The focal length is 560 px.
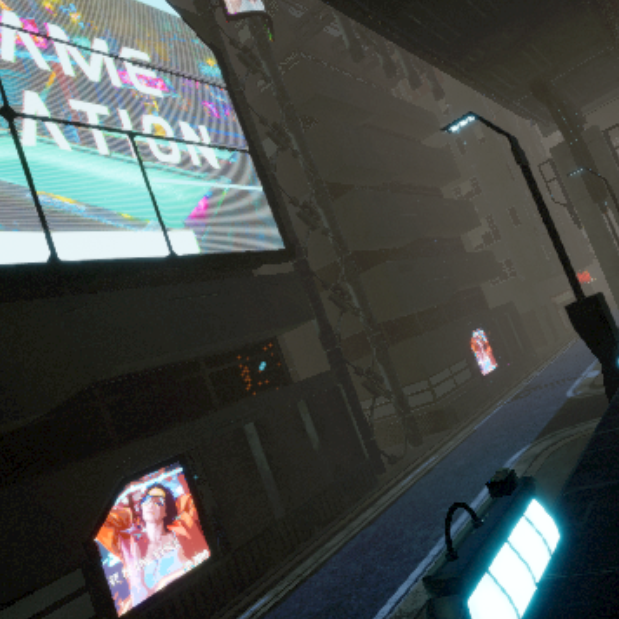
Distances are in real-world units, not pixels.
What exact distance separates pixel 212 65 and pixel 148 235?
22.2 ft

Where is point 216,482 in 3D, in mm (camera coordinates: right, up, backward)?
(-1813, -3539, -11935)

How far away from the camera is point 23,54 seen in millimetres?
12014

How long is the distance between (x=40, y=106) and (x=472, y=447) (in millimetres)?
13337

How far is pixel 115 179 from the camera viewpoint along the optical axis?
41.1 feet

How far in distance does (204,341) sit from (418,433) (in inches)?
361

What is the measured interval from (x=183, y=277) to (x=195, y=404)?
132 inches

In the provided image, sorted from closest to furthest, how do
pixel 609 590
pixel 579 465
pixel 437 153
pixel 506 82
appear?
1. pixel 609 590
2. pixel 579 465
3. pixel 506 82
4. pixel 437 153

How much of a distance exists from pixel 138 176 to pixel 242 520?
7839mm

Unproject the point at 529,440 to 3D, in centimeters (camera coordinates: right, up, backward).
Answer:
(566, -335, -1368)

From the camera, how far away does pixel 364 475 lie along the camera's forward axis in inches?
602

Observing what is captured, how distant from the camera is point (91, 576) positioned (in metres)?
9.99

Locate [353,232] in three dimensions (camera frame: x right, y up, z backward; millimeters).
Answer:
(1792, 2951, -20949)

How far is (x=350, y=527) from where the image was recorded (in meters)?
12.9

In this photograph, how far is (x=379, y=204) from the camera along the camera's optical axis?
21.7m

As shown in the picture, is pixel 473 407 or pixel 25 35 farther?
pixel 473 407

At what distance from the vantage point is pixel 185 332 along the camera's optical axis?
12.8 meters

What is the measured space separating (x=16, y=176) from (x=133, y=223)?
2269 mm

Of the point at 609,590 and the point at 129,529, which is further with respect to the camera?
the point at 129,529

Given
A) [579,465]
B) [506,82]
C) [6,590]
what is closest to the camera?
[579,465]

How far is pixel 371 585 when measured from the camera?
9129 mm

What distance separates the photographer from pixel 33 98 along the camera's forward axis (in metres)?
11.8

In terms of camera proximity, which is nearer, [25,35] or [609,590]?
[609,590]
